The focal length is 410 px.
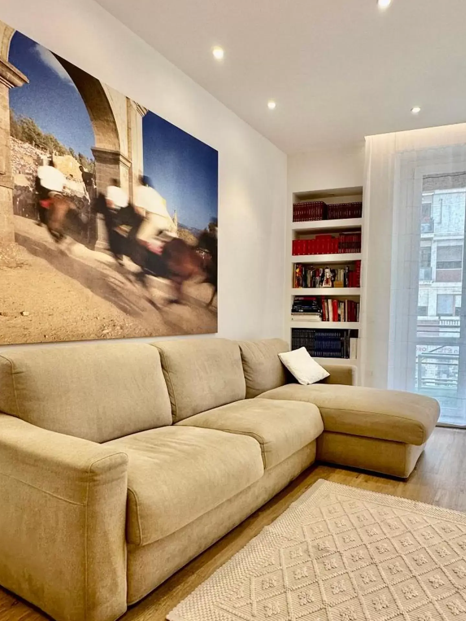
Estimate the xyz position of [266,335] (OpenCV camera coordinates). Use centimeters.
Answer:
(36, 26, 401)

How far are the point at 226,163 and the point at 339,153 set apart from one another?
1.37 m

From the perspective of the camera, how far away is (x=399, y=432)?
2303 millimetres

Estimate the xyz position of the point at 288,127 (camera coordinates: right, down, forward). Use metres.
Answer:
(0.53, -1.64, 3.80)

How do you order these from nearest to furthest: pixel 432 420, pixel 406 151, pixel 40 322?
pixel 40 322 < pixel 432 420 < pixel 406 151

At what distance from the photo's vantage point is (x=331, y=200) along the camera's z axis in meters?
4.39

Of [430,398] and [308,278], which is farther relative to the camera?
[308,278]

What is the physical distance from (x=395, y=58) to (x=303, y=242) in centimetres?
191

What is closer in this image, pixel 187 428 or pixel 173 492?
pixel 173 492

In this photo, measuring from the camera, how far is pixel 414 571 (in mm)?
1465

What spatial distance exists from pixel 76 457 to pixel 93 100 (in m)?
1.93

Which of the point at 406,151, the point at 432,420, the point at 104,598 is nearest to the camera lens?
the point at 104,598

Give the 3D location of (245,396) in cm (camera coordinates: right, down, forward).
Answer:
(11, 66, 301)

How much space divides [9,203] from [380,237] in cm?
303

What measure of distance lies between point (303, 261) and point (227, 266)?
3.86 feet

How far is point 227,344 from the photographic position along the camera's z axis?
299 cm

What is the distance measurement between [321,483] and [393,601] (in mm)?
1030

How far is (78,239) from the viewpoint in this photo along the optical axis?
7.45 ft

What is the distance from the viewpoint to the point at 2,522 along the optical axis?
1.48 meters

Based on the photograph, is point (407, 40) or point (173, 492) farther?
point (407, 40)

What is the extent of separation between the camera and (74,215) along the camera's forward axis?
226 cm

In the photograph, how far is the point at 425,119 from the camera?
11.3 feet

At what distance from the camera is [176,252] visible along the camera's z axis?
9.46ft
